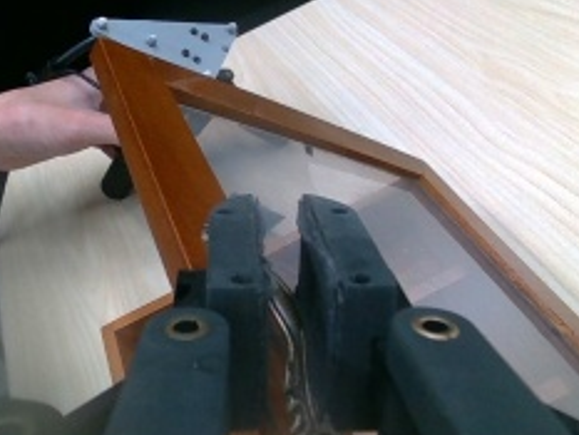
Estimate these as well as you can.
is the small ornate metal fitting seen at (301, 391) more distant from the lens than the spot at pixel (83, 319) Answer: nope
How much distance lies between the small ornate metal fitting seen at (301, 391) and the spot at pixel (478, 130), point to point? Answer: 0.341m
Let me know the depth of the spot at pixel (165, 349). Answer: 0.065m
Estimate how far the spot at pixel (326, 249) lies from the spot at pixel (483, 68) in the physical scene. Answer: 0.401m
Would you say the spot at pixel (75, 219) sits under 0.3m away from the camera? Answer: nope
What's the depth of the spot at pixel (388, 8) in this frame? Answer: 0.518m
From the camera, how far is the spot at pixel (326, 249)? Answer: 0.089m
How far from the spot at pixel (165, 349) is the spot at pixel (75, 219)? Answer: 0.390m
